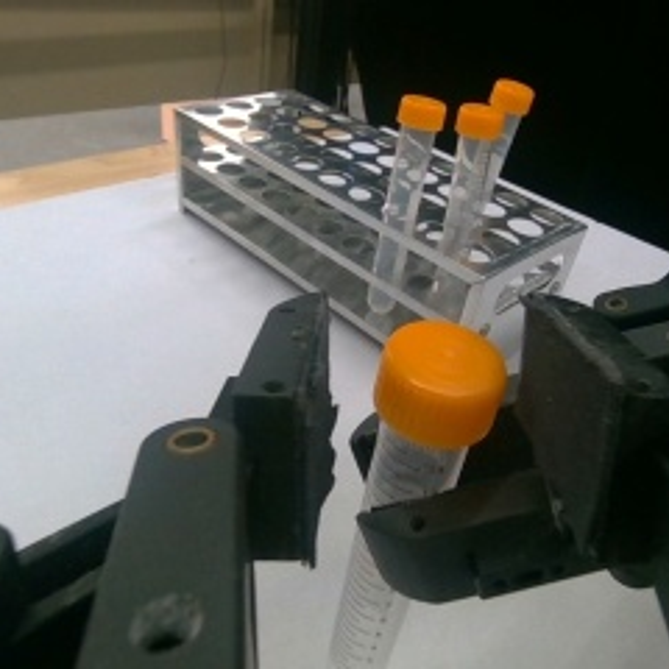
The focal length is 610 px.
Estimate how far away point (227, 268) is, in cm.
37.4
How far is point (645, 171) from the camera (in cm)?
102.9
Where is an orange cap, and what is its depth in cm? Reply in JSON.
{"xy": [441, 369], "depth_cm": 9.6}
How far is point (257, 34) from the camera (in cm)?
165.2
